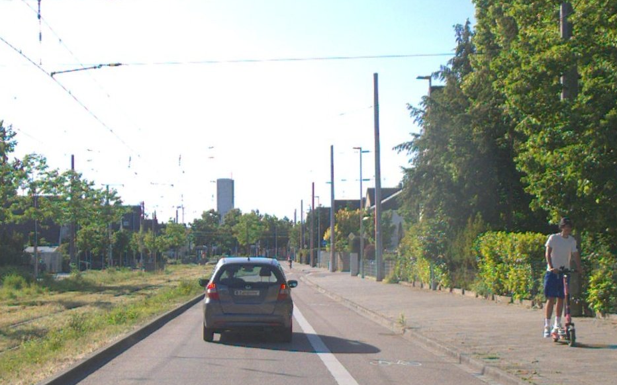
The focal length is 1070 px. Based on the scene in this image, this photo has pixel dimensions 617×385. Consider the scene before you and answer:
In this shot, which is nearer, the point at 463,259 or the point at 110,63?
the point at 110,63

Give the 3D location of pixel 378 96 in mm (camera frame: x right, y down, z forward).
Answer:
(4218, -5543, 65429)

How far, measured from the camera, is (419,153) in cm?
4482

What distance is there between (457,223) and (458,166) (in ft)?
7.41

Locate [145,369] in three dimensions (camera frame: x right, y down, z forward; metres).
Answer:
(-2.16, 2.24, 13.99)

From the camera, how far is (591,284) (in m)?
24.0

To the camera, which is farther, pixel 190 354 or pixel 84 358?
pixel 190 354

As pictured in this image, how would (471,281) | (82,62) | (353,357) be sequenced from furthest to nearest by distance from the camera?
(471,281) > (82,62) > (353,357)

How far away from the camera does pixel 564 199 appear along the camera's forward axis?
21467 mm

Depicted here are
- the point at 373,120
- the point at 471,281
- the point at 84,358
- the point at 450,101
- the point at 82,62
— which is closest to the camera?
the point at 84,358

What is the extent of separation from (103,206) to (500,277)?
46.8m

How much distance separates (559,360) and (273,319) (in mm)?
5842

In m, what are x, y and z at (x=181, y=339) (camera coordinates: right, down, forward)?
(-2.29, 2.53, 19.05)

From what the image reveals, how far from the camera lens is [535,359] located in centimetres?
1468

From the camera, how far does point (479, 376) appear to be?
13706 millimetres

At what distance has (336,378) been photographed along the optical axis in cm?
1334

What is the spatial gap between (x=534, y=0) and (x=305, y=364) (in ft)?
26.7

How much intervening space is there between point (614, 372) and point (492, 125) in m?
24.9

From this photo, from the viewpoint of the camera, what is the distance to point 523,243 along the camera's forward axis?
2998cm

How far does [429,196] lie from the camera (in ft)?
146

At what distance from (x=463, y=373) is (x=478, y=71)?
83.1 ft

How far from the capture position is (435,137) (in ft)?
132
